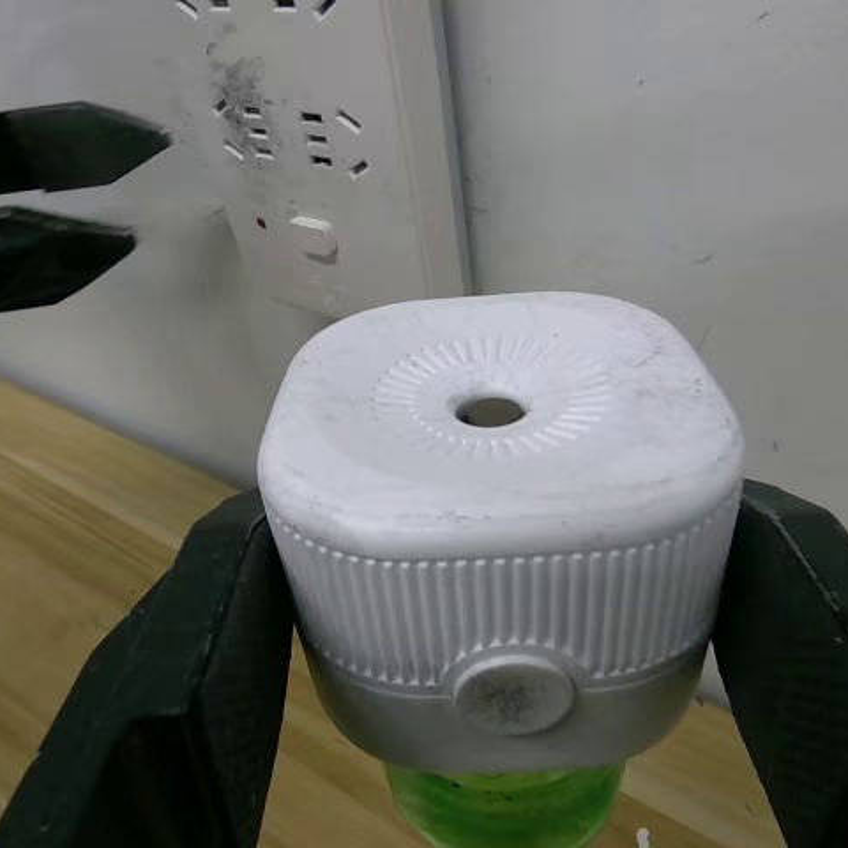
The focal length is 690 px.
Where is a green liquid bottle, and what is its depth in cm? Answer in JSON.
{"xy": [506, 806], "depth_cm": 9.0}
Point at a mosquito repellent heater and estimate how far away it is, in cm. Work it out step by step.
Location: (497, 458)
Edges: (285, 569), (725, 569)
Size in the image = 725 − 285 = 440 px
Physical size ≈ 4.9 cm
Depth = focal length × physical size / size in the image = 690 × 4.9 / 440 = 7.7 cm
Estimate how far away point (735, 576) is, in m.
0.084
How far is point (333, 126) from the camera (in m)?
0.185
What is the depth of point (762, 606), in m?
0.077
